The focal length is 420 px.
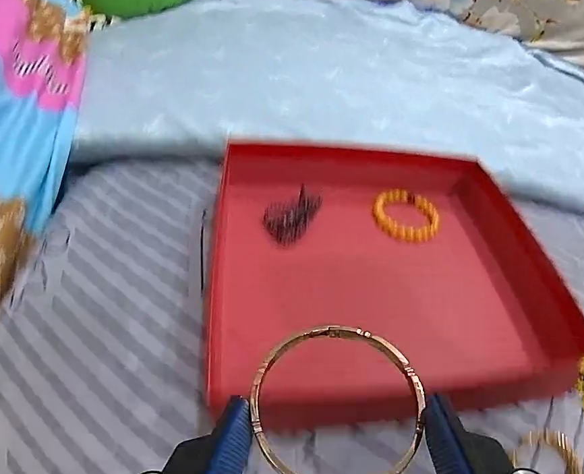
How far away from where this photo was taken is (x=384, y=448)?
0.21 meters

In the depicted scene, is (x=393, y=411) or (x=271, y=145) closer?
(x=393, y=411)

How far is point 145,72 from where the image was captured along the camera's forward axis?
0.49m

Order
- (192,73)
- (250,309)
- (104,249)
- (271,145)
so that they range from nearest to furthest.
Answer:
(250,309) < (104,249) < (271,145) < (192,73)

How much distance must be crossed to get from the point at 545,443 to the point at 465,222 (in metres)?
0.22

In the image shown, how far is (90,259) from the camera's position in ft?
0.98

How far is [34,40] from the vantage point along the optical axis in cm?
44.4

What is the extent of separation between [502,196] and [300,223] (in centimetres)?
17.9

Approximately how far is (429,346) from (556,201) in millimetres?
287

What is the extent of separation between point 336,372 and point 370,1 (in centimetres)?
105.3

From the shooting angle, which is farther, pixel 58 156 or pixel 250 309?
pixel 58 156

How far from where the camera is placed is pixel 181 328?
0.854 feet

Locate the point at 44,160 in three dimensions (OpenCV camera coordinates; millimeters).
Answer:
(-244, -83, 352)

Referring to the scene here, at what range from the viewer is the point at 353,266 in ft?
1.03

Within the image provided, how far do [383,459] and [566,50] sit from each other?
1.25 m

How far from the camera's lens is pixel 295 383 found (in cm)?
23.6

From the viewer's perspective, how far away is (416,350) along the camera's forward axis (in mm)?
258

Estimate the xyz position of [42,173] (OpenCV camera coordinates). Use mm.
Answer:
(-241, -68, 348)

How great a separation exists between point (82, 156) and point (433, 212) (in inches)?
13.90

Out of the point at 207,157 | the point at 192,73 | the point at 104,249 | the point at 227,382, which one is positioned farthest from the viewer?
the point at 192,73

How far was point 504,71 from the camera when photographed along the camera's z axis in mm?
758

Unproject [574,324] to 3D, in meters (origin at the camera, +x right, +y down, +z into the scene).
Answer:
(0.192, 0.055, 0.231)

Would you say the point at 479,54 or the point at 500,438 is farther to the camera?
the point at 479,54
